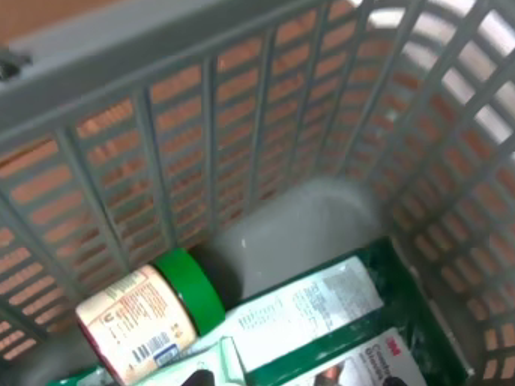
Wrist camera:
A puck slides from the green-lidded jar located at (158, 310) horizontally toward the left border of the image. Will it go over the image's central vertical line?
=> no
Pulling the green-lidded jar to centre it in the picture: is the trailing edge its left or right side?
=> left
